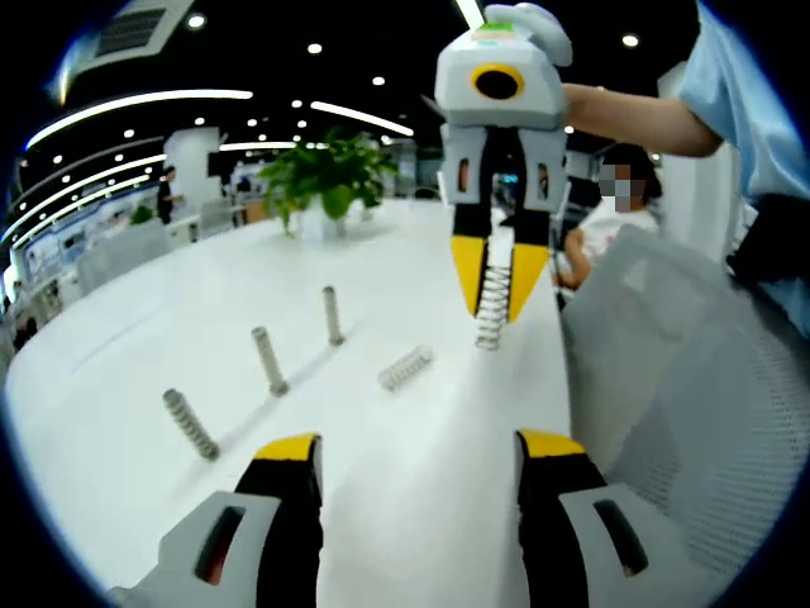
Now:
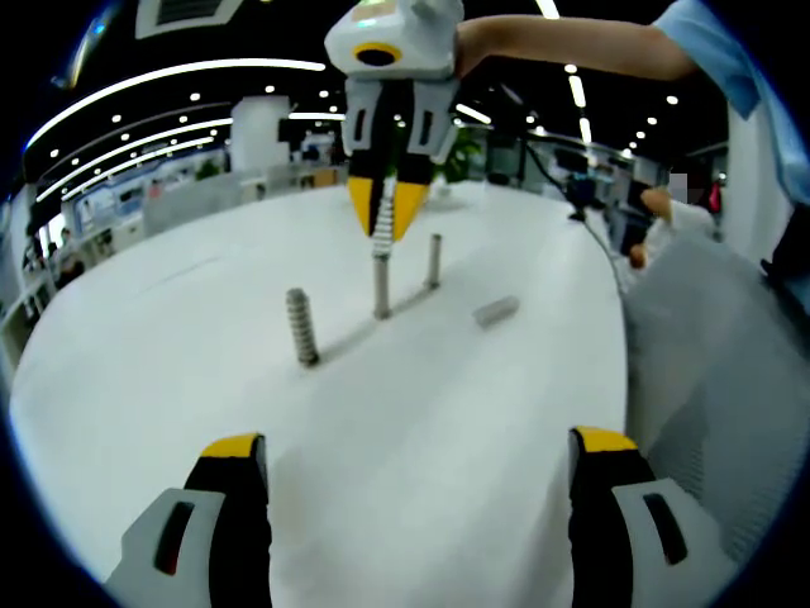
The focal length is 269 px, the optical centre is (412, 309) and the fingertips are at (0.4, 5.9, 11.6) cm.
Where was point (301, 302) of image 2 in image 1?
[179, 403]
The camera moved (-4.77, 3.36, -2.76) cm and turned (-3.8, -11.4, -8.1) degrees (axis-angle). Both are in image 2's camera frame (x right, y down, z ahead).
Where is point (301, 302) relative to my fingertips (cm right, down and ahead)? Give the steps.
In image 1: (179, 403)
Lens distortion: too large to triangulate
Depth by eye ~ 15.8 cm
Right of the camera ~ -6.9 cm
Down from the camera ~ -0.5 cm
From the fingertips = (right, down, depth) - fingertips = (-6.9, -0.5, 15.8) - (0.4, 5.9, 11.6) = (-7.3, -6.4, 4.2) cm
Between the fingers? no
